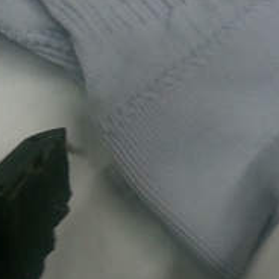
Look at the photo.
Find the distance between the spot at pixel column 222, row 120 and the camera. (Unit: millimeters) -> approximately 111 millimeters
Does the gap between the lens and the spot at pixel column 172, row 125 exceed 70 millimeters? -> yes
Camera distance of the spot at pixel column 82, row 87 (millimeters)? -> approximately 131 millimeters
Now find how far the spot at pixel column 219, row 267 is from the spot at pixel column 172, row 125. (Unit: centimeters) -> approximately 4.7 centimeters
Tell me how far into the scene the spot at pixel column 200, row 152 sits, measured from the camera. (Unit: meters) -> approximately 0.108 meters
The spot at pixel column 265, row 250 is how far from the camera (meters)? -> approximately 0.109 meters
